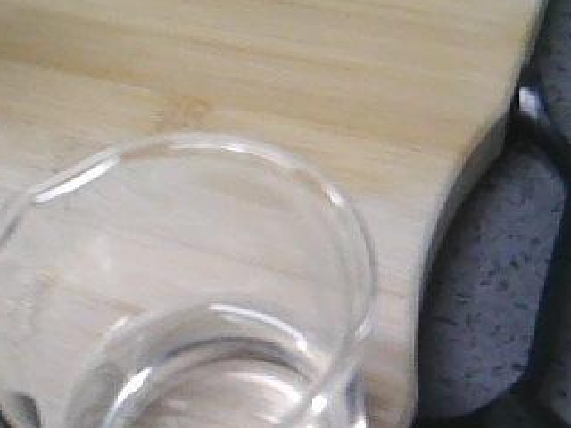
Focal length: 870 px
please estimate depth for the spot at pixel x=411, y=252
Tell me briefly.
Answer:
From where the picture was taken, the spot at pixel x=411, y=252 is about 17.5 cm away.
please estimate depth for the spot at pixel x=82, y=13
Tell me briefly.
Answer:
From where the picture was taken, the spot at pixel x=82, y=13 is about 23.6 cm away.
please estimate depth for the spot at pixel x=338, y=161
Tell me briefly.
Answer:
From where the picture was taken, the spot at pixel x=338, y=161 is about 19.3 cm away.
